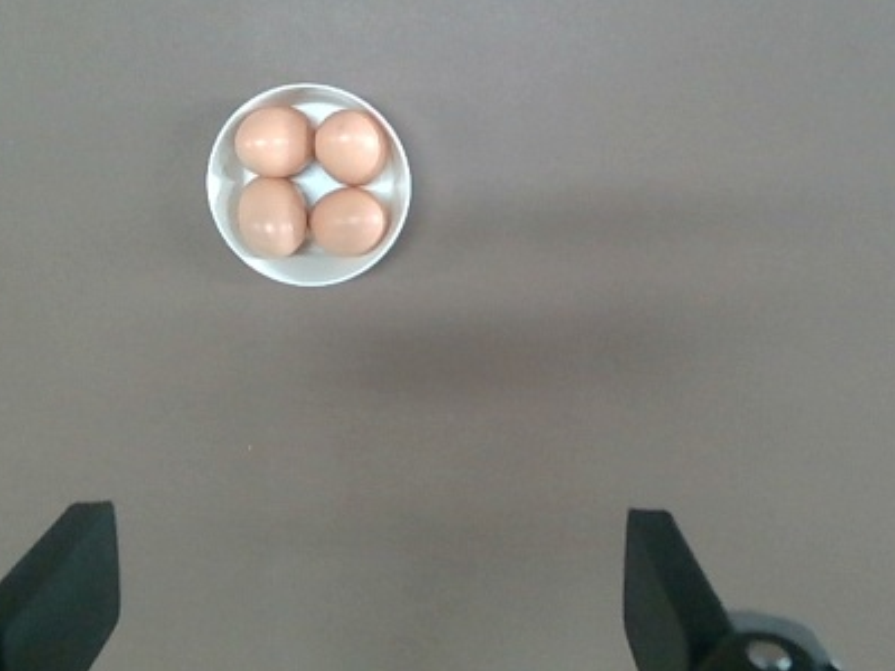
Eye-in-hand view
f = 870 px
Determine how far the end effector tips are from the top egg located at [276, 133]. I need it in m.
roughly 0.36 metres
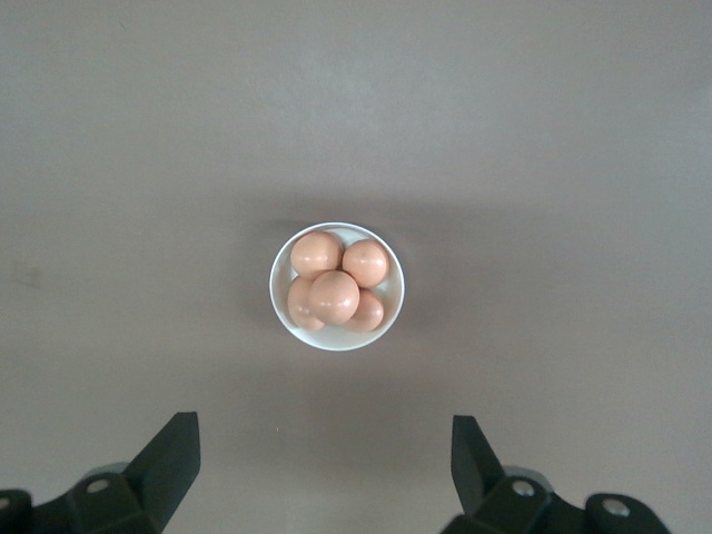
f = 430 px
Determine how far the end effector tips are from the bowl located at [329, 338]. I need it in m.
roughly 0.24 metres
